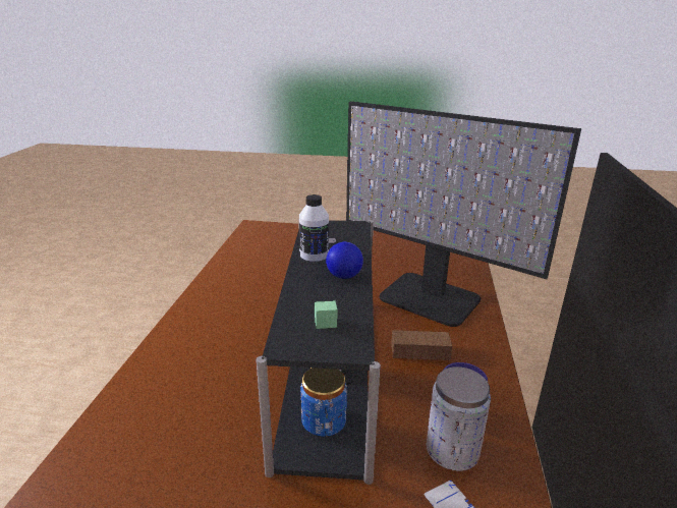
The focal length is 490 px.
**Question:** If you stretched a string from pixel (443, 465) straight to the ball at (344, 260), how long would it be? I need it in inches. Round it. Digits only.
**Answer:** 15

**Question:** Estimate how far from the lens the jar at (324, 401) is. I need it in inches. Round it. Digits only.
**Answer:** 32

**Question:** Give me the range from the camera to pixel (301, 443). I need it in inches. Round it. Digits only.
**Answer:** 33

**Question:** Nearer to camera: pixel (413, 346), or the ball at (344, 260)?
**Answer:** ball at (344, 260)

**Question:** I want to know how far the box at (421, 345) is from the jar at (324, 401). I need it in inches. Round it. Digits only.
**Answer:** 12

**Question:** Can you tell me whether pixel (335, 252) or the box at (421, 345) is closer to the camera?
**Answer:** pixel (335, 252)

